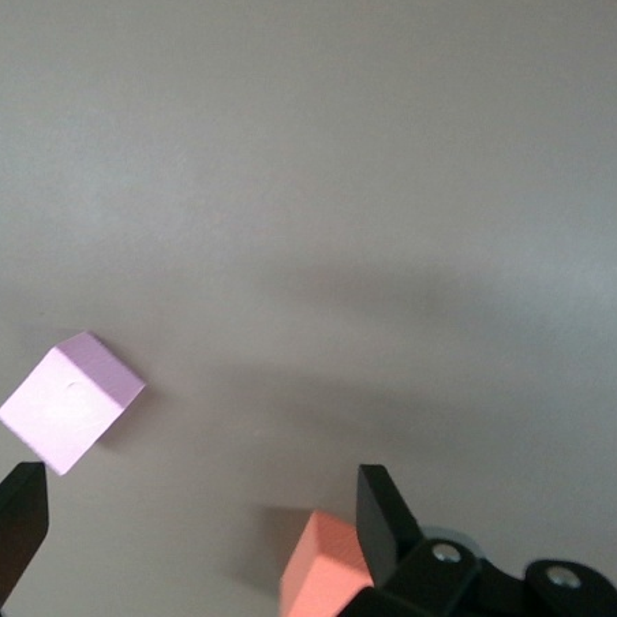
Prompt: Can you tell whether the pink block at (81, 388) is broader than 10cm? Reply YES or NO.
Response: NO.

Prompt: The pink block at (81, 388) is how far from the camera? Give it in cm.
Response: Approximately 33.8cm.

